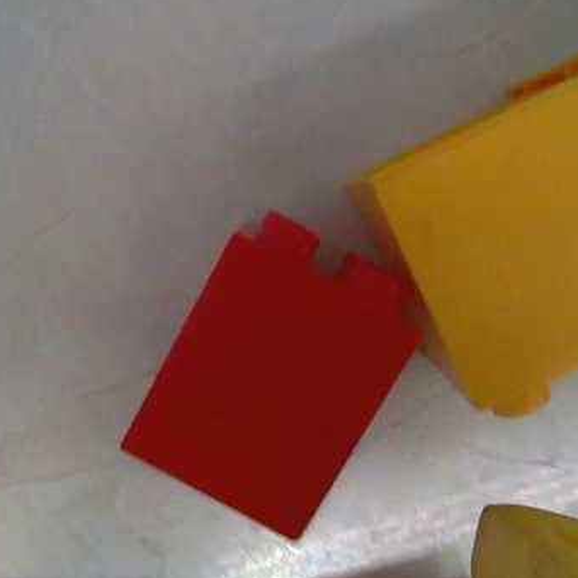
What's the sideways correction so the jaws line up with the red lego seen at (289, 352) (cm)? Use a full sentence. In the left-right direction, the red lego seen at (289, 352) is displaced from the claw by 1.1 centimeters right.
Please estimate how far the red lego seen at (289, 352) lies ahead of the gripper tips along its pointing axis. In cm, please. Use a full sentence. In the gripper's forward direction, the gap from the tips to the red lego seen at (289, 352) measures 1.8 centimeters.
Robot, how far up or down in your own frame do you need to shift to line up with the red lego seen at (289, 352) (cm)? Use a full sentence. The gripper-frame vertical offset from the gripper line to the red lego seen at (289, 352) comes out to 2.0 centimeters up.
